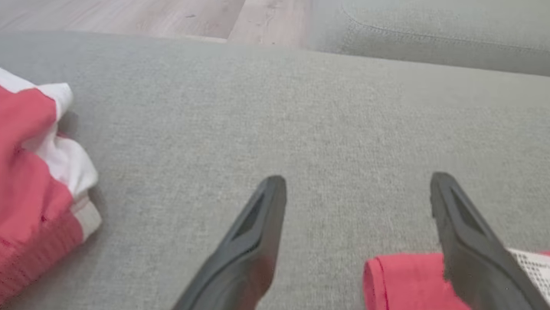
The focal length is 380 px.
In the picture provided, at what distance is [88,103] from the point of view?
0.973ft

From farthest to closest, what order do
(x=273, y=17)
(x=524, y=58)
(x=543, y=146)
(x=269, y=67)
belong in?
(x=273, y=17)
(x=524, y=58)
(x=269, y=67)
(x=543, y=146)

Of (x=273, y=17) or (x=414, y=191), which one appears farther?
(x=273, y=17)

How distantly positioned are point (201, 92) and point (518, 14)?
0.578 metres

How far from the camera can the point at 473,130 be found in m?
0.271

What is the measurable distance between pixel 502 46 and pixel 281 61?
41.1 centimetres

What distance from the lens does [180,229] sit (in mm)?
207

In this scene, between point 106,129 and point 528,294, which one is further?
point 106,129

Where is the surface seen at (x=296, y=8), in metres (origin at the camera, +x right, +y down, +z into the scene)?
(0.085, -0.582, 1.503)

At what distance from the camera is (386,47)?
56.5cm

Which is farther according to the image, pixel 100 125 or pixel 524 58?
pixel 524 58

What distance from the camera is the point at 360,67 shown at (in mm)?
355

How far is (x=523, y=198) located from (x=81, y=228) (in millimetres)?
245

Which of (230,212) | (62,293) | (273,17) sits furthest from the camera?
(273,17)

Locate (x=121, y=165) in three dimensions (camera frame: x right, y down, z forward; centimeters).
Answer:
(-8.9, 0.6, 24.4)

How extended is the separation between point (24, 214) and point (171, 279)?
65mm

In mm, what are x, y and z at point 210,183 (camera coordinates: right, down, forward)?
(-36, 17, 230)

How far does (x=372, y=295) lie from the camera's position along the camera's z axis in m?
0.163

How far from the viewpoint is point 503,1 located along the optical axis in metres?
0.608

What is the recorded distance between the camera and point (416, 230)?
0.653 feet

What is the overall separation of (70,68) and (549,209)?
379 mm

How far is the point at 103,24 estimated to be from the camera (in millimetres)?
1280
